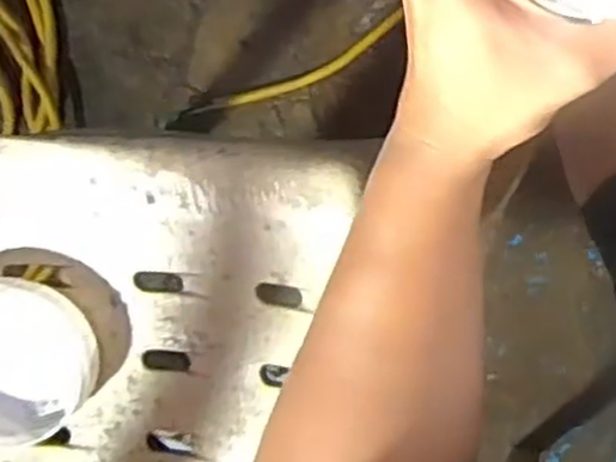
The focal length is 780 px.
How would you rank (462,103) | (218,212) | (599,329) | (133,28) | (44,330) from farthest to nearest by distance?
1. (133,28)
2. (599,329)
3. (44,330)
4. (218,212)
5. (462,103)

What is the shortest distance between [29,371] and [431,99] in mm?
316

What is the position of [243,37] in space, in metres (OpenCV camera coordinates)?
(-0.060, -0.200, 0.844)

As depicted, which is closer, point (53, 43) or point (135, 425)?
point (135, 425)

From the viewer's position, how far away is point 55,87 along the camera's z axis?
91.5cm

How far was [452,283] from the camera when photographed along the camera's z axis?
363mm

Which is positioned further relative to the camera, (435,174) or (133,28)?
(133,28)

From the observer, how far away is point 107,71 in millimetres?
904

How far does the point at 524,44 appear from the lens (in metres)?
0.296

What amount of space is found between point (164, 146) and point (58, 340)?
0.467ft

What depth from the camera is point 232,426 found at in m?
0.512

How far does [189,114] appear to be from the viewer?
867 millimetres

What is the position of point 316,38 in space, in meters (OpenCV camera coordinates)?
(0.011, -0.198, 0.822)

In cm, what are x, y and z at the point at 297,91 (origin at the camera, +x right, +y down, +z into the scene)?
(-0.7, -14.6, 84.6)

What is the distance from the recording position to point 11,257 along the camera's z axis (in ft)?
1.719

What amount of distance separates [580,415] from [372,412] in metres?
0.530

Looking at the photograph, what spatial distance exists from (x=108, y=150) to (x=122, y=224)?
4.6 centimetres

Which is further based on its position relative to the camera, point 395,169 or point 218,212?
point 218,212

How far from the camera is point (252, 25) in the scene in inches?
32.98

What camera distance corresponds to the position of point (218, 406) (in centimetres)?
51.3

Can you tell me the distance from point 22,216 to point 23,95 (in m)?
0.453

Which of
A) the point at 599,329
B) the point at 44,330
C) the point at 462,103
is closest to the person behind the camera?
the point at 462,103

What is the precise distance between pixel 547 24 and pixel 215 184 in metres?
0.215
